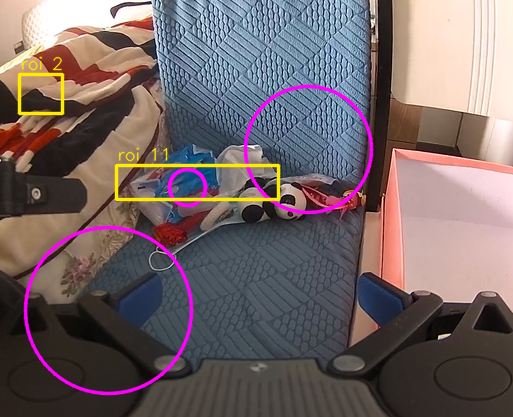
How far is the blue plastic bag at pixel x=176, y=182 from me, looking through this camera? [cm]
49.9 centimeters.
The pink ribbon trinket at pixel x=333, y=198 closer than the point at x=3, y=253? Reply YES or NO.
NO.
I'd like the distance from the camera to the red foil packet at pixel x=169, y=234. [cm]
44.5 centimeters.
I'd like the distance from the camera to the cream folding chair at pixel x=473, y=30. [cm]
29.1 centimeters.
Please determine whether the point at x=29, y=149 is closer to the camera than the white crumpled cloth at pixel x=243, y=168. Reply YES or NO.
YES.
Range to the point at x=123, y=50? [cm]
63.4 centimeters.
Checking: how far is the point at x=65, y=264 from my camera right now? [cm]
35.9 centimeters.
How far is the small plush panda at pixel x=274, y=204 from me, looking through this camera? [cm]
45.7 centimeters.
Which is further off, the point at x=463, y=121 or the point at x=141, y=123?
The point at x=463, y=121.
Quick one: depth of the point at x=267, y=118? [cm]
48.0 centimeters.
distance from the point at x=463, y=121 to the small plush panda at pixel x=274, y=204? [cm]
114.1 centimeters.
